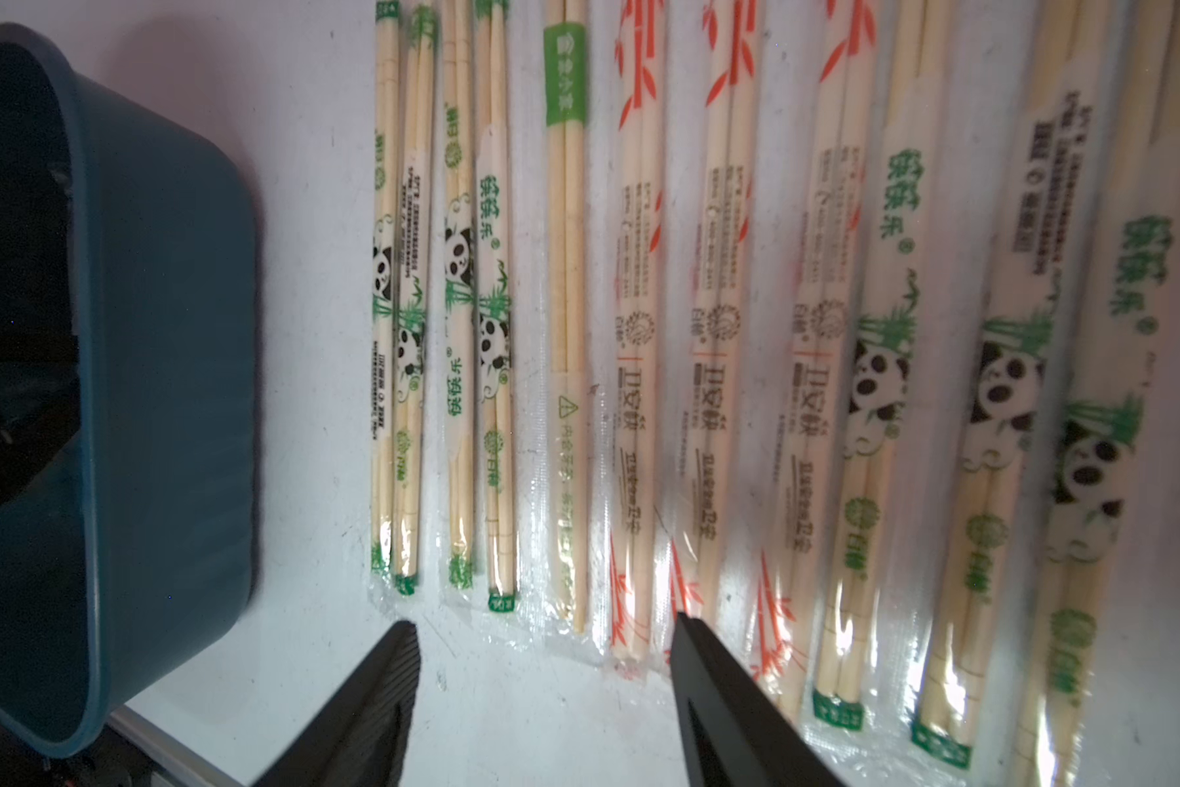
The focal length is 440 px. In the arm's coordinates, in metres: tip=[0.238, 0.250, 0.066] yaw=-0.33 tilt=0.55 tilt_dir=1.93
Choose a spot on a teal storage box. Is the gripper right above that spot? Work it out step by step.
Teal storage box: at (98, 575)
Where the gripper would land: (615, 557)
Gap right in the picture ≈ -0.158 m
Gap up in the picture ≈ -0.009 m
Picture right, in the arm's axes = (cos(yaw), sin(yaw)) = (cos(-0.33), sin(-0.33)) = (0.946, -0.324)
Picture up, in the arm's axes = (-sin(yaw), cos(yaw)) = (0.324, 0.946)
Move = gap right · picture right + gap up · picture up = -0.158 · (0.946, -0.324) + (-0.009) · (0.324, 0.946) = (-0.152, 0.043) m
New position = tip + move = (0.238, 0.250) + (-0.152, 0.043) = (0.086, 0.293) m
Distance to move = √((-0.152)² + 0.043²) = 0.158 m
Lined up (within 0.02 m)? 0.158 ≥ 0.02, so no
